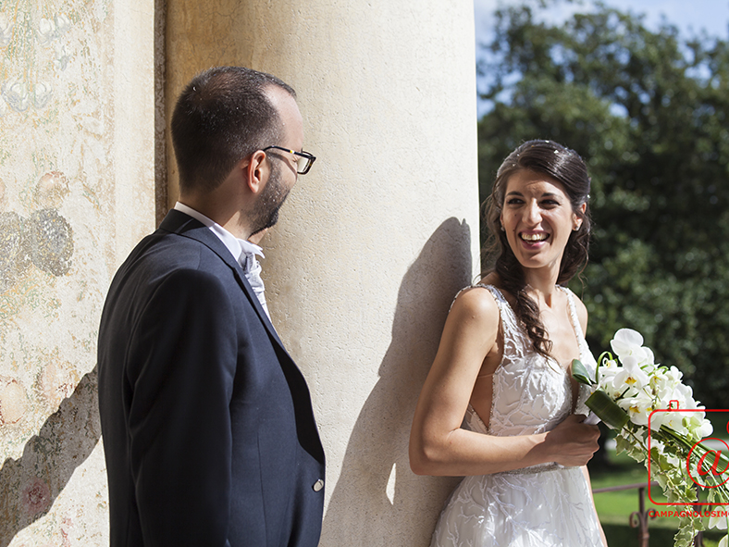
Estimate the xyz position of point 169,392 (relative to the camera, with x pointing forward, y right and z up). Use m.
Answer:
(1.33, -0.37, -0.23)

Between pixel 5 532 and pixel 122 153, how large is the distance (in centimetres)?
125

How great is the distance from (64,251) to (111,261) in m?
0.18

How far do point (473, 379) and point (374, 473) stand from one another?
1.49 feet

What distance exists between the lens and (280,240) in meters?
2.20

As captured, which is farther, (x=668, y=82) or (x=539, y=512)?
(x=668, y=82)

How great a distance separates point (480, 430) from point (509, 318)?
397mm

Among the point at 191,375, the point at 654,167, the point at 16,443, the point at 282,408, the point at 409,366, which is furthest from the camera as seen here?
the point at 654,167

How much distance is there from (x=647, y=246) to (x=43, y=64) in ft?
45.0

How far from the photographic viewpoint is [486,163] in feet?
49.2

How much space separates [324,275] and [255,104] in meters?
0.71

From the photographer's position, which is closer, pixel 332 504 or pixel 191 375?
pixel 191 375

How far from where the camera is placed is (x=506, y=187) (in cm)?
260

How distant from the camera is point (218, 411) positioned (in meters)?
1.34

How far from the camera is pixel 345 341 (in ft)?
7.28

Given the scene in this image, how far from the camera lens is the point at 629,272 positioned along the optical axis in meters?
13.6

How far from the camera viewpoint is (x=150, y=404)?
1.35m

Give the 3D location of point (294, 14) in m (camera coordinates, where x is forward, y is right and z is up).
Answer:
(2.22, -0.22, 0.83)

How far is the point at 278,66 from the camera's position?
2.21m

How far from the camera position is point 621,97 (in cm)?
1555

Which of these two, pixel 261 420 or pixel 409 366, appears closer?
pixel 261 420

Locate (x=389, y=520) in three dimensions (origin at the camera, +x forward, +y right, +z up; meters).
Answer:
(2.31, 0.09, -0.83)

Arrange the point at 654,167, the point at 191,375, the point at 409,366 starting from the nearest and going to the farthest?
the point at 191,375 → the point at 409,366 → the point at 654,167
